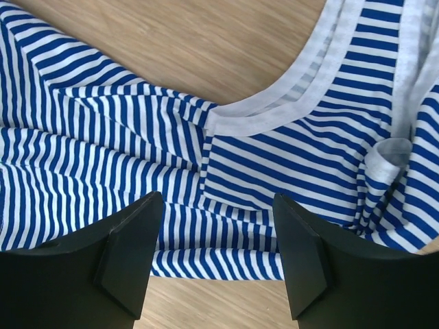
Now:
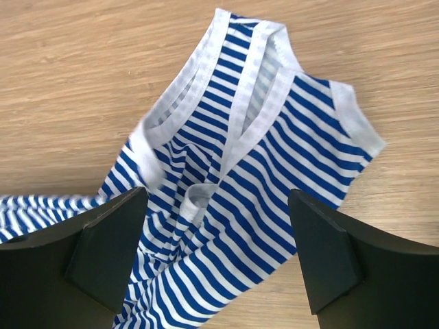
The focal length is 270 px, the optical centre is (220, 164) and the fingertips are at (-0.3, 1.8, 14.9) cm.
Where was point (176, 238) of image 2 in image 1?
[371, 204]
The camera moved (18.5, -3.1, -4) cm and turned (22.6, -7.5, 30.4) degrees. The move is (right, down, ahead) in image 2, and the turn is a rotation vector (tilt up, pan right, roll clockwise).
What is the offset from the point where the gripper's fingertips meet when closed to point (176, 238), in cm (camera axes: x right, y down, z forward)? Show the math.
In image 1: (371, 204)
Lens distortion: small
Corrected for the turn = (371, 204) rotated by (-22.6, 7.5, -30.4) degrees = (466, 215)
Parallax in x = 466 − 176 = 290 px
Pixels from centre = 466 − 220 = 246 px
Depth = (focal length × move right − pixels from centre × move ahead) / parallax = (270 × 18.5 − 246 × (-4)) / 290 = (4995 − (-984)) / 290 = 5979 / 290 = 20.6 cm
Right of the camera = (x − centre x) × depth / focal length = (176 − 220) × 20.6 / 270 = -3.4 cm
Down from the camera = (y − centre y) × depth / focal length = (238 − 164) × 20.6 / 270 = 5.6 cm
From the fingertips = (right, down, depth) − fingertips = (-3.4, 5.6, 20.6) − (-0.3, 1.8, 14.9) = (-3.1, 3.8, 5.7) cm
If I closed now, would that point be between the fingertips? no
